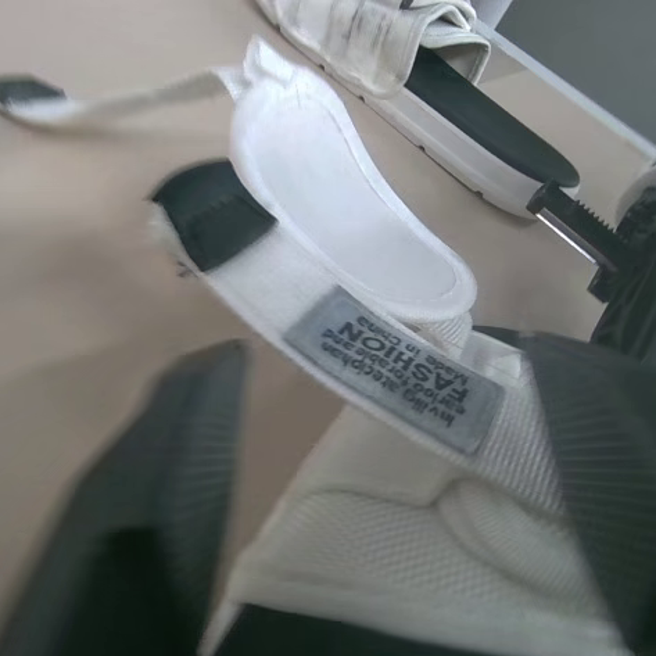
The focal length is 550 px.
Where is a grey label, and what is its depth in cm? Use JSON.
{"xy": [395, 370], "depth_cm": 9.1}
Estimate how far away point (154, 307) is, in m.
0.153
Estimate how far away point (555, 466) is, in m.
0.090
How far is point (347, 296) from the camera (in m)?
0.095
